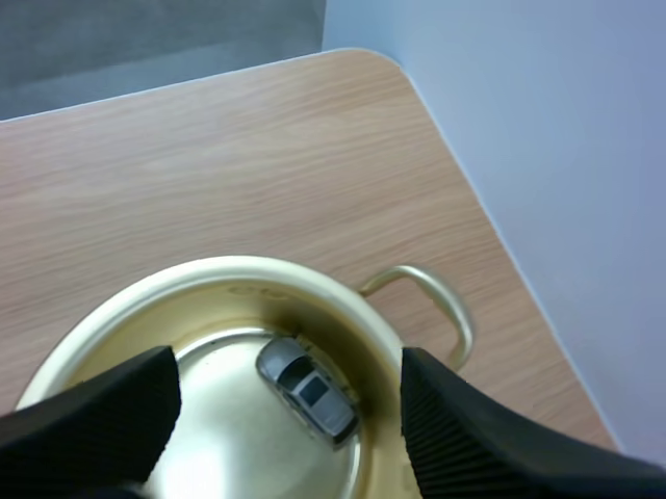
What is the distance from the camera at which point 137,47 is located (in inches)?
47.32

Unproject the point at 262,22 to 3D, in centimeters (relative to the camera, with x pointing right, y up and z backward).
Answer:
(-23.7, 75.3, -130.0)

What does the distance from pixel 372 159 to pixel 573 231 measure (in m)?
0.138

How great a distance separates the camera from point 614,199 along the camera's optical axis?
190 mm

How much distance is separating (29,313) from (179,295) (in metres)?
0.121

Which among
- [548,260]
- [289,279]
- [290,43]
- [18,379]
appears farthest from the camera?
[290,43]

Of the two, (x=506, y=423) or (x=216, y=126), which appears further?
(x=216, y=126)

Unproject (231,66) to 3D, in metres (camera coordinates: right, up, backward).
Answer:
(-0.319, 0.576, -1.227)

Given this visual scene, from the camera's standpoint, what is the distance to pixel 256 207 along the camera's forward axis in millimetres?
266

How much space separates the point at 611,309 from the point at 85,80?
1370 mm

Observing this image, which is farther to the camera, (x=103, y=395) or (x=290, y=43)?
(x=290, y=43)

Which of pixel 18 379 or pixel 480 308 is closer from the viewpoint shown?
pixel 18 379

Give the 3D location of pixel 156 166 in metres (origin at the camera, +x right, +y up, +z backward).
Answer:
(-0.119, 0.058, -0.266)

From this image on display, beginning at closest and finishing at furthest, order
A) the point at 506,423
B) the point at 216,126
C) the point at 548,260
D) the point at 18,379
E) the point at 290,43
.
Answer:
1. the point at 506,423
2. the point at 18,379
3. the point at 548,260
4. the point at 216,126
5. the point at 290,43

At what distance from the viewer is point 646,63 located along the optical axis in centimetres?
15.6

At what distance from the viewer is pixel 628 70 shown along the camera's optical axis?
16.3 cm

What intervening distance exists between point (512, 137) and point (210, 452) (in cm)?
24.5

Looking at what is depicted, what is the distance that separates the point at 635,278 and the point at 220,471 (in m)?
0.230

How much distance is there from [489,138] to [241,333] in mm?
197

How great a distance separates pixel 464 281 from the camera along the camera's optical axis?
268 mm

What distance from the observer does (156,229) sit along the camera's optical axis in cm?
25.2

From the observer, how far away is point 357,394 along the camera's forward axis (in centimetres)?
20.9

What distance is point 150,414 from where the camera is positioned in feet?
0.329
